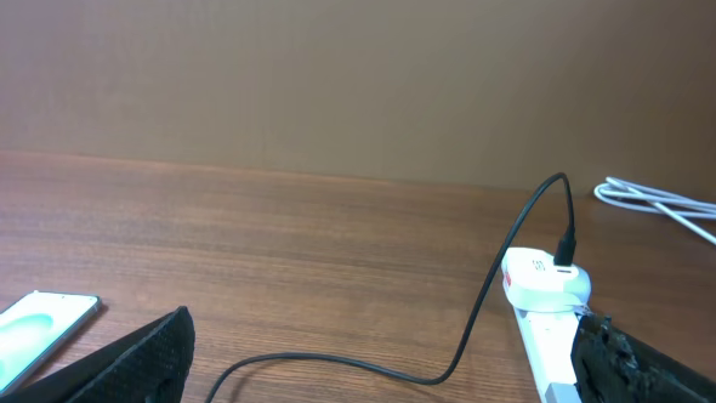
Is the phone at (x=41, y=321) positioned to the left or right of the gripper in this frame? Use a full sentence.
To center on the phone at (x=41, y=321), the arm must translate left.
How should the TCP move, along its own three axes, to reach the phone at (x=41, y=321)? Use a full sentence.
Using the gripper's own axes, the move from the fingertips to the phone at (x=41, y=321) is 28.3 cm left, 16.2 cm down and 17.3 cm forward.
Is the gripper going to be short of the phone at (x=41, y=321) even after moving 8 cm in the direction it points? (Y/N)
Y.
